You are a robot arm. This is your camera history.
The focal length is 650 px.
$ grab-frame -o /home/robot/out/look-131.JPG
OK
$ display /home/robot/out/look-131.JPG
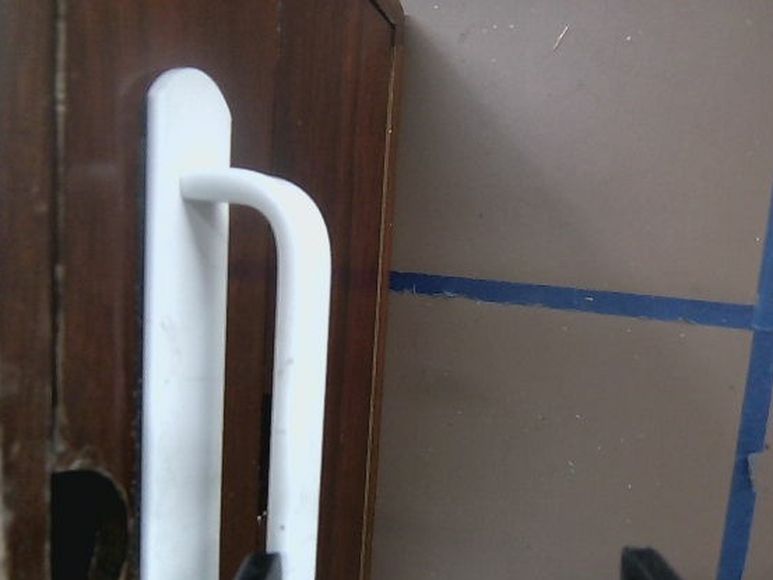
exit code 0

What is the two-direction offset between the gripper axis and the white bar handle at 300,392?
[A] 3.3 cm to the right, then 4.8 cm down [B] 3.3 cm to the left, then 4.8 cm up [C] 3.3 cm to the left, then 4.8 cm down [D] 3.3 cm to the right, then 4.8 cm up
[B] 3.3 cm to the left, then 4.8 cm up
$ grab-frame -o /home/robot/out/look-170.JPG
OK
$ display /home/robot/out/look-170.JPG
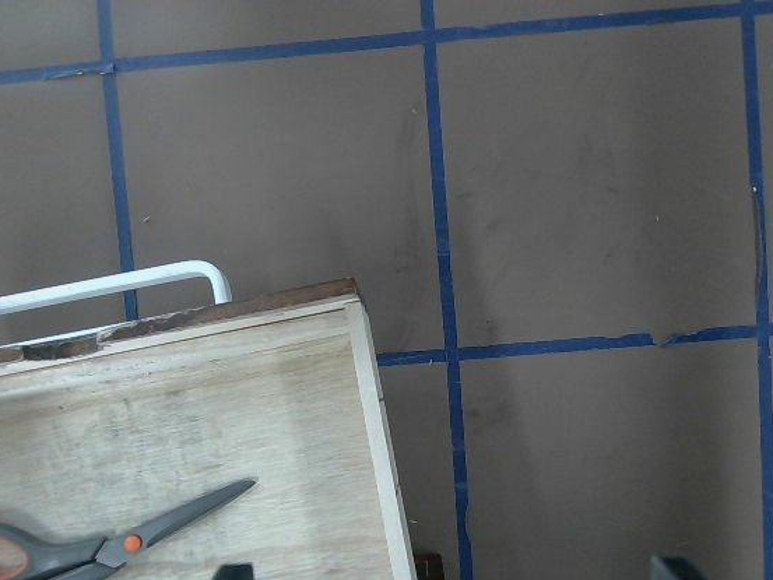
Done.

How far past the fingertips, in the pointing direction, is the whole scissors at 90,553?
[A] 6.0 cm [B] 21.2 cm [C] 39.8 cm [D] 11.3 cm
[B] 21.2 cm
